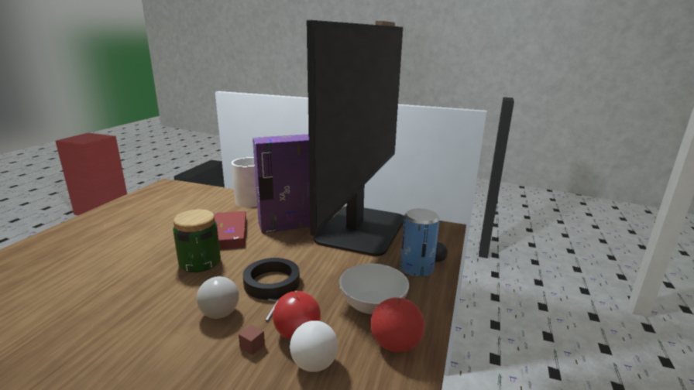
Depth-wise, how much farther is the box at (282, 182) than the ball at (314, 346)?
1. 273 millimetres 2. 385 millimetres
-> 2
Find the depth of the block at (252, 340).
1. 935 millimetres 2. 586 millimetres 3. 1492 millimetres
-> 2
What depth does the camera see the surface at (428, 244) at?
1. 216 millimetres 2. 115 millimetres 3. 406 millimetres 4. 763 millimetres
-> 4
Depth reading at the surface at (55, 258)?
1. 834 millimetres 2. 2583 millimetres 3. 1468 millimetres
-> 1
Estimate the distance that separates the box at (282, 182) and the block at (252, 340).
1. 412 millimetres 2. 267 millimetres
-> 1
